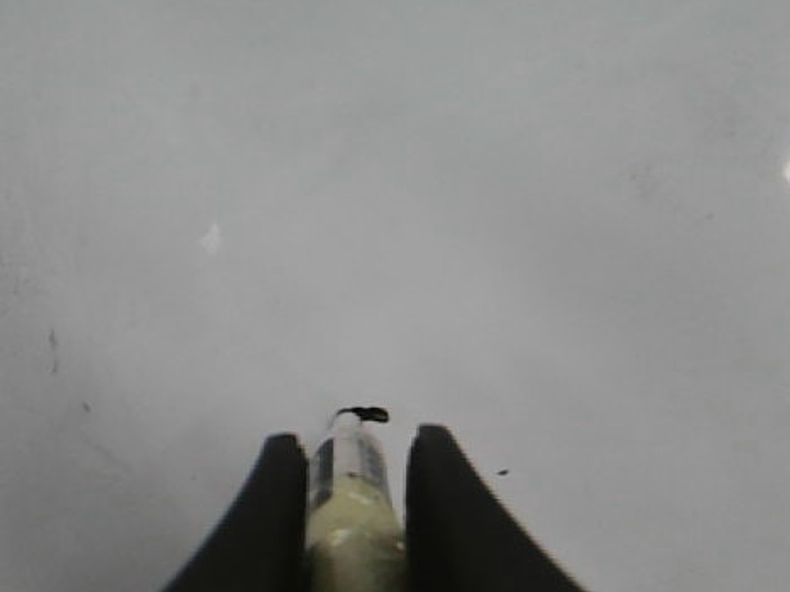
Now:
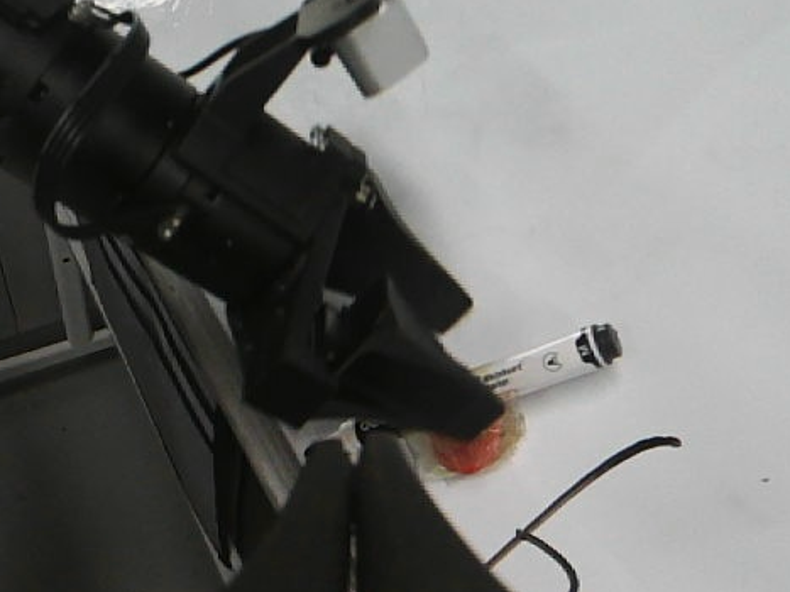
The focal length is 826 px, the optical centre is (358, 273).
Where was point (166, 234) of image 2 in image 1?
moved
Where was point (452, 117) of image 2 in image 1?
out of view
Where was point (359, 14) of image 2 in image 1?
moved
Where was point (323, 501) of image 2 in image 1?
on the gripper
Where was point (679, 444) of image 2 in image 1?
[381, 412]
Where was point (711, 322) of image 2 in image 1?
[433, 236]
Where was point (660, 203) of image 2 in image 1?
[376, 62]
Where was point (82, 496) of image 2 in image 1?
out of view
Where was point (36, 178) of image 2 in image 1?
moved
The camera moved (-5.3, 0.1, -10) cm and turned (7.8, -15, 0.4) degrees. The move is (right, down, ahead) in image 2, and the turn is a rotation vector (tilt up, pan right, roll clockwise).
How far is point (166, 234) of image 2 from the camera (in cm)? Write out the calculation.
In image 1: it moved, so can't triangulate
Estimated depth ≈ 25.3 cm
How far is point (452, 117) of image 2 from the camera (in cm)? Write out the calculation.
In image 1: out of view, so can't triangulate
Estimated depth ≈ 37.4 cm
